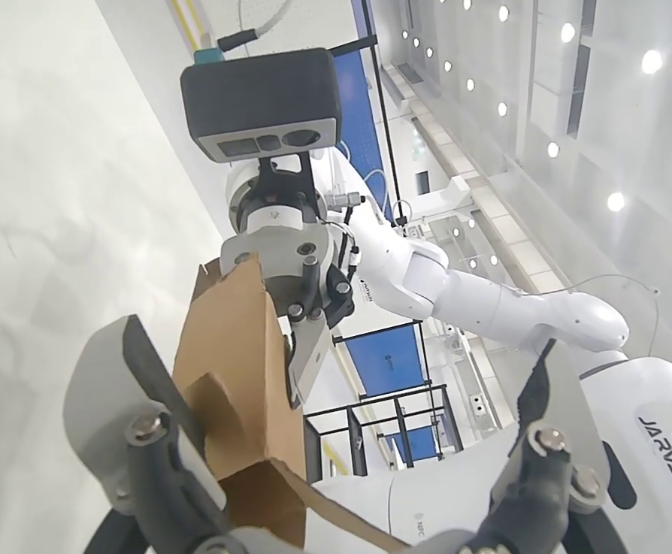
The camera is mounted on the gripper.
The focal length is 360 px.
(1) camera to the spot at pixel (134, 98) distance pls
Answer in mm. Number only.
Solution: 502
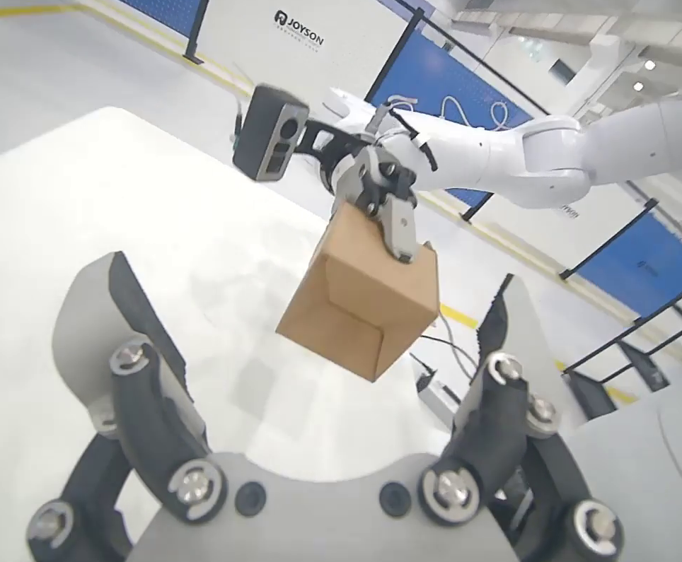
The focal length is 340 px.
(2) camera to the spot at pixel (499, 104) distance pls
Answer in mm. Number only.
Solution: 2714
